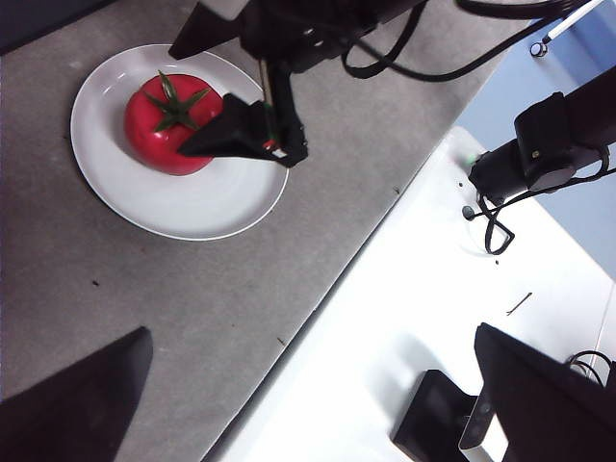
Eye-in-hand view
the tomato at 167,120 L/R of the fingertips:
Left
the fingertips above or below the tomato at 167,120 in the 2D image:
Below
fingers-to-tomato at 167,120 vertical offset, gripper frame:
Up 32 mm
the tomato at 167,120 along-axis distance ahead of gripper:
246 mm
